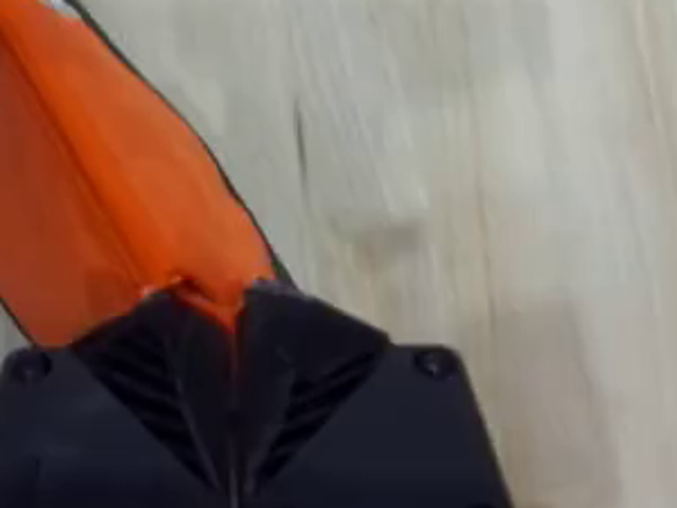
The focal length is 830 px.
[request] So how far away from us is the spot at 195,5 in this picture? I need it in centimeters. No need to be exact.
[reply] 32cm
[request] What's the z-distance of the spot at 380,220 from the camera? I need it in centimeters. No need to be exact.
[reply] 31cm
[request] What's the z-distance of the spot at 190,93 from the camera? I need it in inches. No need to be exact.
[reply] 12in
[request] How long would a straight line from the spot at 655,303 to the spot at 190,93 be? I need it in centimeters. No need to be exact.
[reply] 19cm
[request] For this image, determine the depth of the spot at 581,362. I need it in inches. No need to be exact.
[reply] 12in
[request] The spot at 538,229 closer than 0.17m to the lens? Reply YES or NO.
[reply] NO
